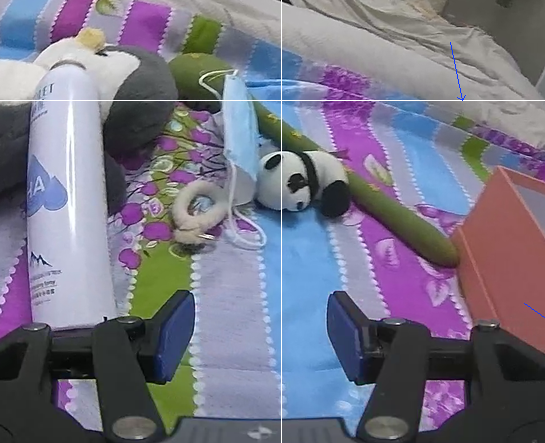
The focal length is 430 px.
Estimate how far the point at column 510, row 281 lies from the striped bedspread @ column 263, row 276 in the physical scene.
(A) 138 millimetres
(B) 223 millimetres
(B) 223 millimetres
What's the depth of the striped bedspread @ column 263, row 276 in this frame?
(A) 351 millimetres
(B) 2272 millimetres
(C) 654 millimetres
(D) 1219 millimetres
(A) 351 millimetres
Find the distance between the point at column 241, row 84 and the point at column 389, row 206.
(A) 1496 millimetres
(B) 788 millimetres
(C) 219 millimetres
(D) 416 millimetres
(C) 219 millimetres
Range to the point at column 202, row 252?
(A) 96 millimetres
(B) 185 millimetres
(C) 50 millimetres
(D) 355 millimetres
(D) 355 millimetres
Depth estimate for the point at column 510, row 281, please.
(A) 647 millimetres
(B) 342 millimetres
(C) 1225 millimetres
(B) 342 millimetres
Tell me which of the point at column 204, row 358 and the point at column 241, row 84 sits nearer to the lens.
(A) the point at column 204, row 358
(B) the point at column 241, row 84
(A) the point at column 204, row 358
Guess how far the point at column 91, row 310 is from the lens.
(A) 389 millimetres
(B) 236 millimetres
(B) 236 millimetres
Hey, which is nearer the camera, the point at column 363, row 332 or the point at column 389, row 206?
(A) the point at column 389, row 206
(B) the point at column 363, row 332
(B) the point at column 363, row 332
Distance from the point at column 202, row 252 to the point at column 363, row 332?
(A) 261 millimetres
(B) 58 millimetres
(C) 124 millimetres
(A) 261 millimetres
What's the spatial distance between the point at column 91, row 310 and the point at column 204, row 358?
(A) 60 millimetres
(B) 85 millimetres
(B) 85 millimetres
